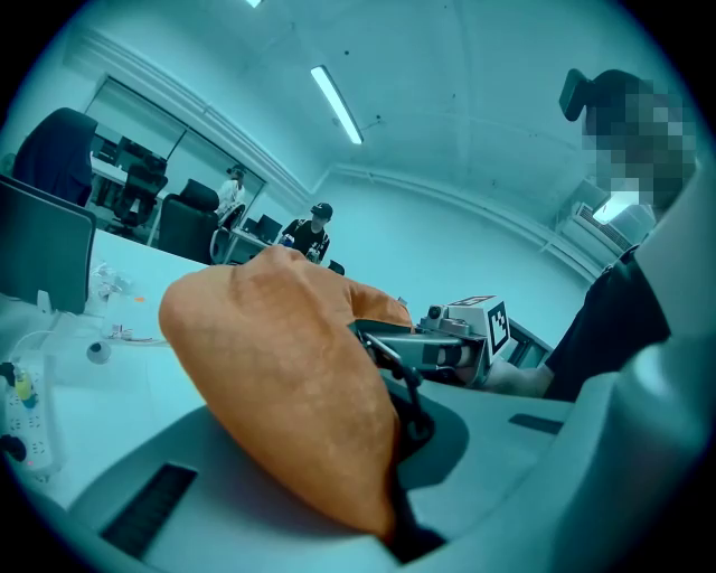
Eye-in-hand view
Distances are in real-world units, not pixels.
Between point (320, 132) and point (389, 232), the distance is 2292 mm.
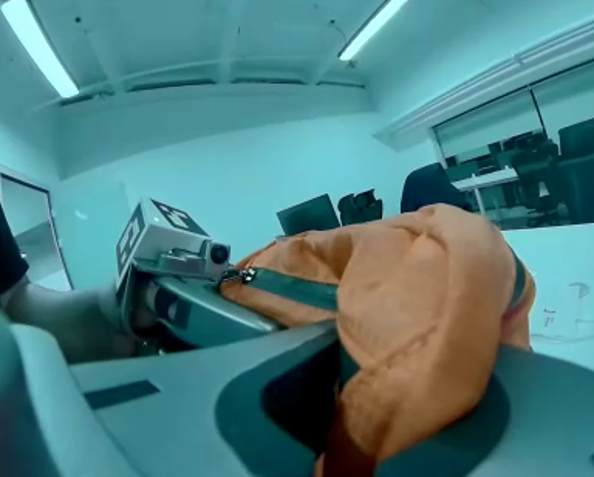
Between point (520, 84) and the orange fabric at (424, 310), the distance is 3615 mm.
